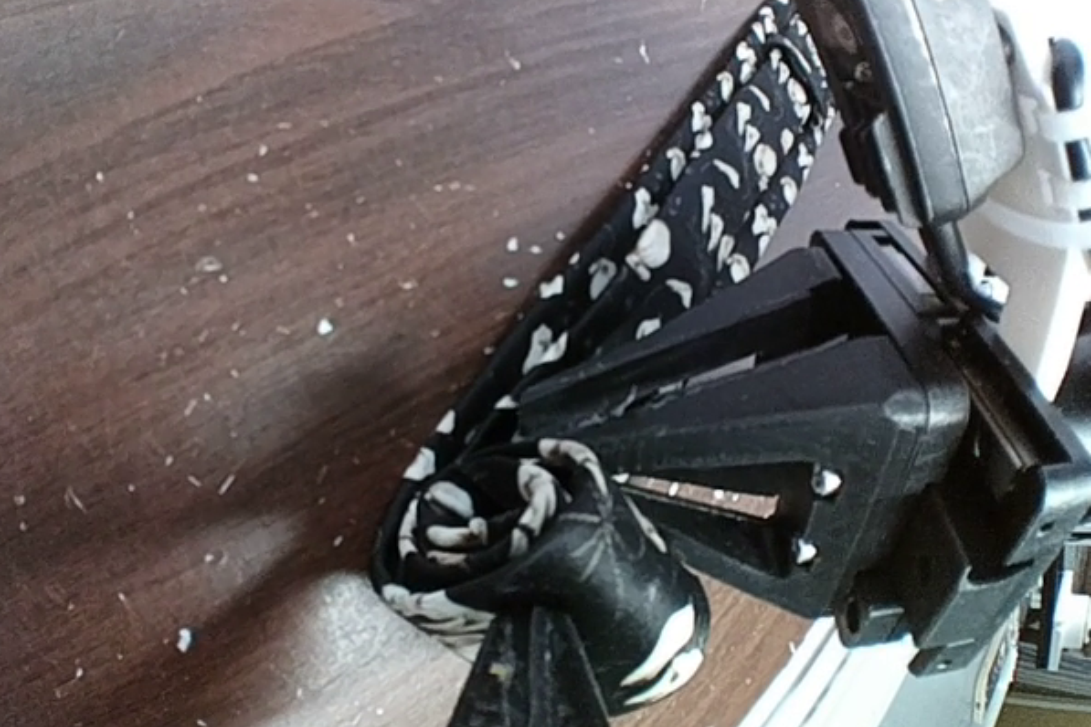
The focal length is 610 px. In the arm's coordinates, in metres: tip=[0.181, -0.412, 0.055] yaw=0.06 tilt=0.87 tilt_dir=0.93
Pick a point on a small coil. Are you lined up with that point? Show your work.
Small coil: at (479, 528)
Going straight down, the gripper lands at: (411, 583)
Gap right in the image ≈ -0.005 m (as if seen from straight overhead; perspective puts the point's pixel right of the landing spot)
Gap up in the image ≈ 0.018 m
Image right, in the arm's axes = (cos(yaw), sin(yaw)) = (cos(0.06), sin(0.06)) = (0.998, 0.060)
Image up, in the arm's axes = (-sin(yaw), cos(yaw)) = (-0.060, 0.998)
Move = gap right × image right + gap up × image up = -0.005 × (0.998, 0.060) + 0.018 × (-0.060, 0.998) = (-0.006, 0.018) m
Target = tip + move = (0.181, -0.412) + (-0.006, 0.018) = (0.175, -0.394) m
Length of the move = √((-0.006)² + 0.018²) = 0.019 m
Lined up (within 0.02 m)? 0.019 < 0.02, so yes
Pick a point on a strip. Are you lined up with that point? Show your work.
Strip: at (726, 187)
Going straight down, the gripper lands at: (411, 583)
Gap right in the image ≈ 0.115 m
Gap up in the image ≈ 0.121 m
Image right, in the arm's axes = (cos(yaw), sin(yaw)) = (cos(0.06), sin(0.06)) = (0.998, 0.060)
Image up, in the arm's axes = (-sin(yaw), cos(yaw)) = (-0.060, 0.998)
Move = gap right × image right + gap up × image up = 0.115 × (0.998, 0.060) + 0.121 × (-0.060, 0.998) = (0.108, 0.128) m
Target = tip + move = (0.181, -0.412) + (0.108, 0.128) = (0.289, -0.284) m
Length of the move = √(0.108² + 0.128²) = 0.167 m
Lined up (within 0.02 m)? 0.167 ≥ 0.02, so no
